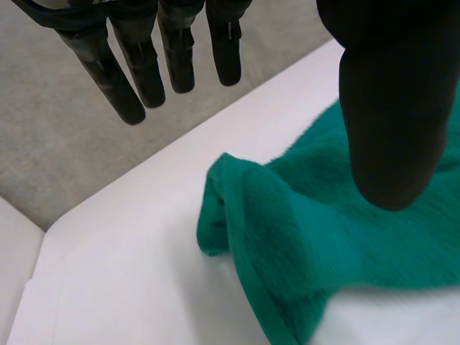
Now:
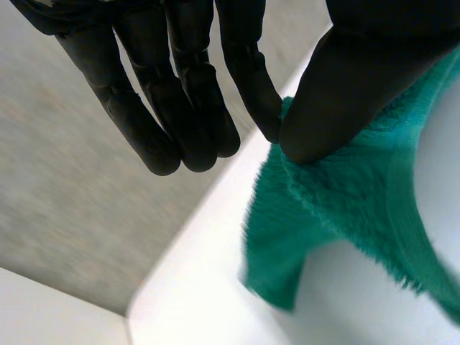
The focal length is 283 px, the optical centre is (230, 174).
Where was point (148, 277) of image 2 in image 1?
[86, 200]
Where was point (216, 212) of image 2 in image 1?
[183, 154]
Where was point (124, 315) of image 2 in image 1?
[45, 229]
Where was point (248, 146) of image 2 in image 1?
[246, 99]
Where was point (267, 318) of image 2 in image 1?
[186, 278]
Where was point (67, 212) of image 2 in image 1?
[10, 88]
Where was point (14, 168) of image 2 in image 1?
out of view
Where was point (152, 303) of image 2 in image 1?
[76, 226]
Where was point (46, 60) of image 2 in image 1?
out of view
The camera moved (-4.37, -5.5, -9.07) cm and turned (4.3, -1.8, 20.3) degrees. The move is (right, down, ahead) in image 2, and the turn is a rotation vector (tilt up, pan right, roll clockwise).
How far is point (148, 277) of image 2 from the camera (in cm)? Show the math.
Same point in image 1: (86, 200)
Lens distortion: small
Corrected for the turn = (86, 200) rotated by (-4.3, 1.8, -20.3) degrees = (116, 268)
Shift in x = 116 − 148 = -32 px
Pixels from centre = 116 − 230 = -114 px
Depth = (focal length × move right − pixels from centre × move ahead) / shift = (283 × (-4.37) − (-114) × (-9.07)) / (-32) = (-1236.71 − 1033.98) / (-32) = -2270.69 / (-32) = 71.0 cm
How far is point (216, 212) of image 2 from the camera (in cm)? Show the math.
Same point in image 1: (183, 154)
Lens distortion: small
Corrected for the turn = (183, 154) rotated by (-4.3, 1.8, -20.3) degrees = (192, 191)
Shift in x = 192 − 216 = -24 px
Pixels from centre = 192 − 230 = -38 px
Depth = (focal length × move right − pixels from centre × move ahead) / shift = (283 × (-4.37) − (-38) × (-9.07)) / (-24) = (-1236.71 − 344.66) / (-24) = -1581.37 / (-24) = 65.9 cm
